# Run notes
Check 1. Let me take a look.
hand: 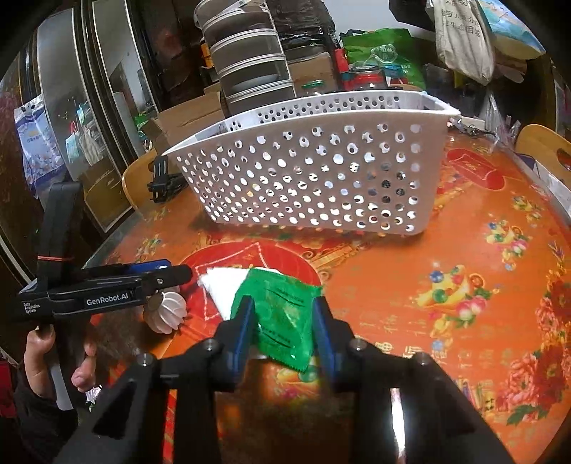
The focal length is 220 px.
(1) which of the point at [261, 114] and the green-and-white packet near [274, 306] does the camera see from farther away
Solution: point at [261, 114]
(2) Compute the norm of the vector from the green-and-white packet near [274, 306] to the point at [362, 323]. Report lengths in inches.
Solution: 2.6
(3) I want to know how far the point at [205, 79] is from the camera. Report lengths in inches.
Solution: 38.2
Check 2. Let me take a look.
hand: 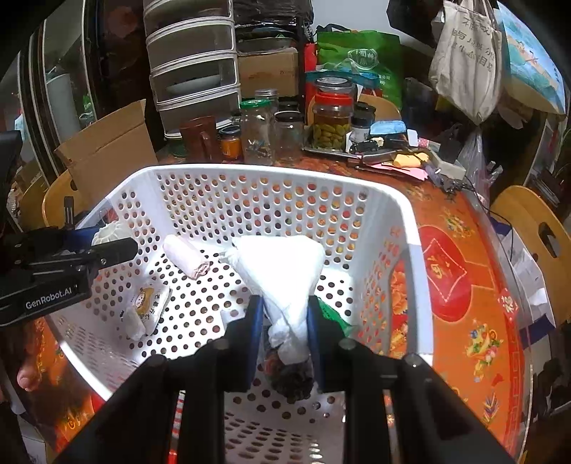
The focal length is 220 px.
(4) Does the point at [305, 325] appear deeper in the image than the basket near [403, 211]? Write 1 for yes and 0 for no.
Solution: 0
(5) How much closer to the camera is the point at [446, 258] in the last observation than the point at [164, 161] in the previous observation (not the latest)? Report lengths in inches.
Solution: 6.5
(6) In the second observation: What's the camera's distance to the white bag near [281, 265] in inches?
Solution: 5.3
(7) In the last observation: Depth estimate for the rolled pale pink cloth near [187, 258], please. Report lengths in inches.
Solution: 9.5
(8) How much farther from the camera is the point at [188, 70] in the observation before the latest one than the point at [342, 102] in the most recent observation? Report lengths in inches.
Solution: 20.7
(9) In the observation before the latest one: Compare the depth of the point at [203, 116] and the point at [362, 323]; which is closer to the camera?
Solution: point at [362, 323]
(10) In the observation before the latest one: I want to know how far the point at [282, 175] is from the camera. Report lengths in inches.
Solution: 7.1
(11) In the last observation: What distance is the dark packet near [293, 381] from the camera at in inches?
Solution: 5.4
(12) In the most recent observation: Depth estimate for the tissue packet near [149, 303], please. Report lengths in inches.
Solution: 8.6
